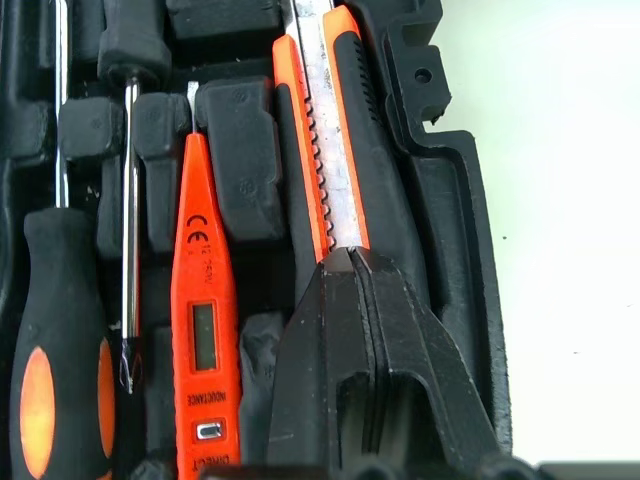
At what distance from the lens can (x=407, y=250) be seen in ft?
0.330

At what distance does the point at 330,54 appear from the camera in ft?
0.378

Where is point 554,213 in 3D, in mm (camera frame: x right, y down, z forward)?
(77, -9, 129)

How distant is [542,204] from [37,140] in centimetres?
16.0

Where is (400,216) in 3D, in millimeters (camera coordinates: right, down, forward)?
(21, -6, 102)

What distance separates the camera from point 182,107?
0.117 meters

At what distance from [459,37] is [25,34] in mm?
149

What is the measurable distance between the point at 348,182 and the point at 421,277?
0.032 metres

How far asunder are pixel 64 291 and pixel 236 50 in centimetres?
9.2

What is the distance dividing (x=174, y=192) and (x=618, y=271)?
0.139 metres

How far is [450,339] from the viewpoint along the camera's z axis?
0.219 ft

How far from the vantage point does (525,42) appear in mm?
143

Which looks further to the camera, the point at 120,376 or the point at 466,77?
the point at 466,77

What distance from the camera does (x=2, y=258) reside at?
0.356 feet

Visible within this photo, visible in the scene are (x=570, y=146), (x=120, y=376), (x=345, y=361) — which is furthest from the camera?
(x=570, y=146)

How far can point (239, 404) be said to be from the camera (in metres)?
0.100

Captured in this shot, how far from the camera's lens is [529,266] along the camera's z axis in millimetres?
126

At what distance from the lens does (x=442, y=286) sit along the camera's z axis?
10.3 cm

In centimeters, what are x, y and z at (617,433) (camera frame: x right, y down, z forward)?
(8.7, 5.7, 11.5)

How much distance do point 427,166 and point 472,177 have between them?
1.2 cm

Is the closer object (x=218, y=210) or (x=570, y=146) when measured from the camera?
(x=218, y=210)

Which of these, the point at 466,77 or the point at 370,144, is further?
the point at 466,77

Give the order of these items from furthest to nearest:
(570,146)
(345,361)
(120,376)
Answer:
(570,146) > (120,376) > (345,361)
